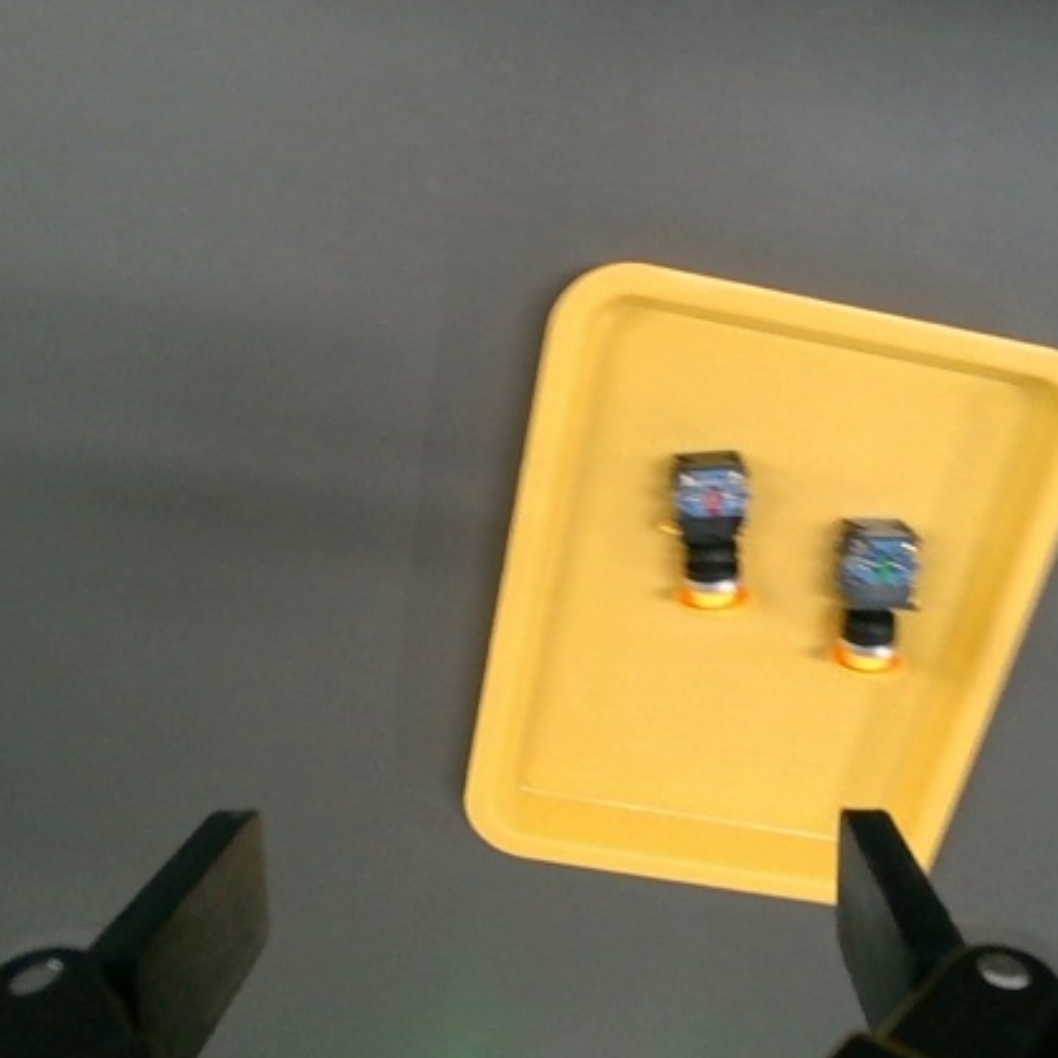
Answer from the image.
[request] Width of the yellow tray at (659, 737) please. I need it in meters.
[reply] 0.266
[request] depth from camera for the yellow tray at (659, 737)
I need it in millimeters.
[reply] 555
